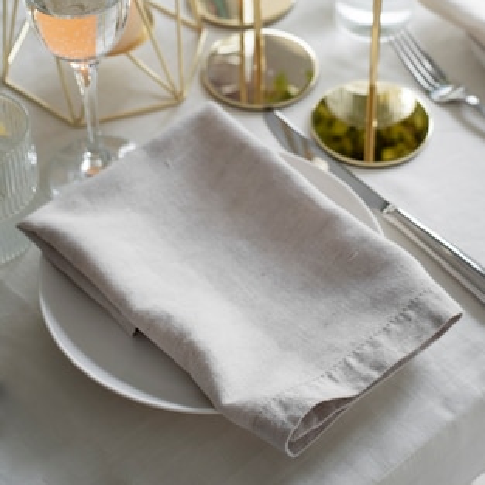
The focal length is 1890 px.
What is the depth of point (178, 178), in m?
1.150
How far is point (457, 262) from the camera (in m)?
1.139
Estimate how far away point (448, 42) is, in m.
1.328
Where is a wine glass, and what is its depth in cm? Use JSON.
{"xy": [75, 2], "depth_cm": 109.4}
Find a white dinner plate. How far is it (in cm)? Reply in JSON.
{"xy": [137, 352], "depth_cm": 106.5}
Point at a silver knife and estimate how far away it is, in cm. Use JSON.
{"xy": [409, 225], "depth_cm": 116.6}
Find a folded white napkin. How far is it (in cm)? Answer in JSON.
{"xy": [245, 278], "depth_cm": 109.4}
